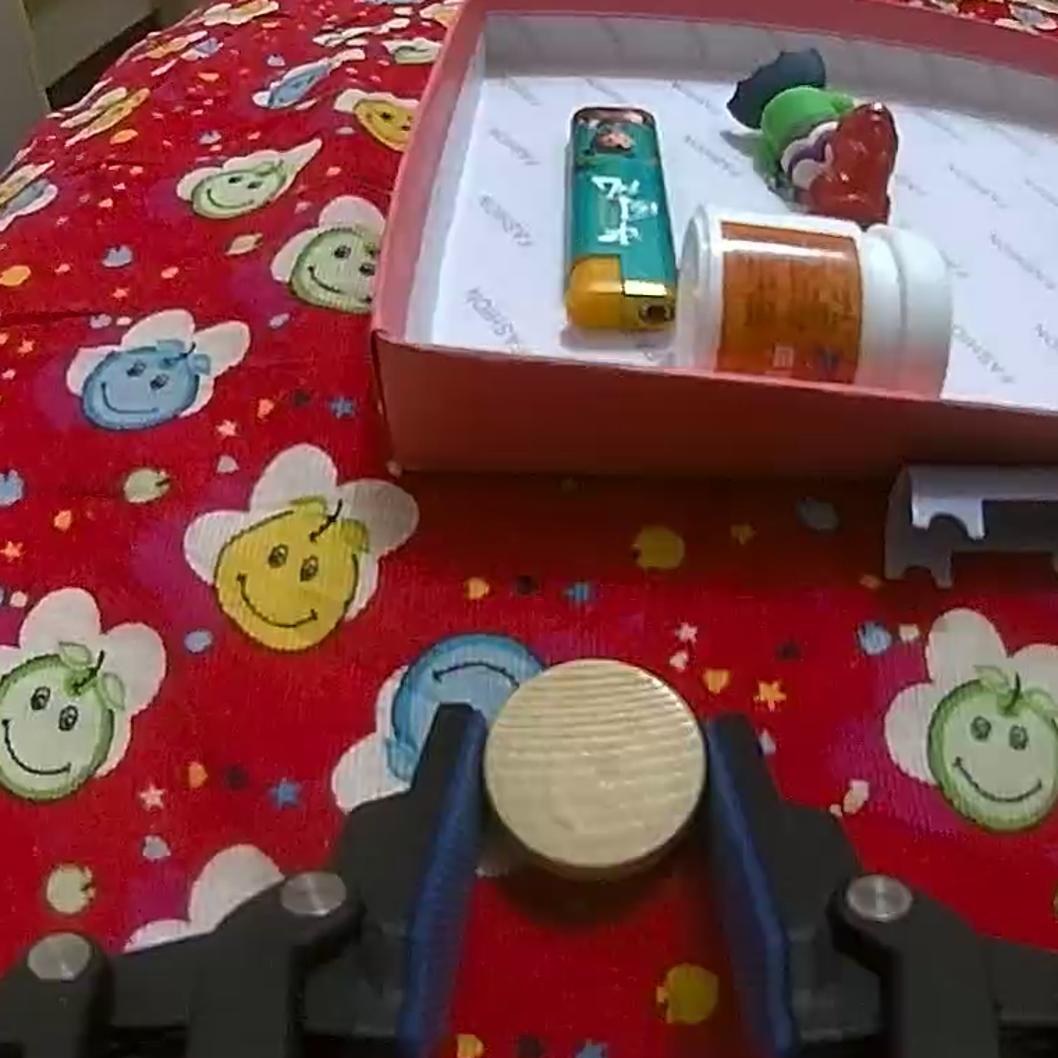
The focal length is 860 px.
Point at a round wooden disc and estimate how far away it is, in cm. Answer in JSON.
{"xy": [592, 760], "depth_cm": 11.4}
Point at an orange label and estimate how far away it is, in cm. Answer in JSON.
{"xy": [794, 315], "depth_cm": 12.8}
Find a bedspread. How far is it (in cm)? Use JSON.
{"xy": [105, 717], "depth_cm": 12.4}
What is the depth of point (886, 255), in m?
0.131
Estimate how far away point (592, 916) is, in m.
0.113
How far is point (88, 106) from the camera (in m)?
0.295
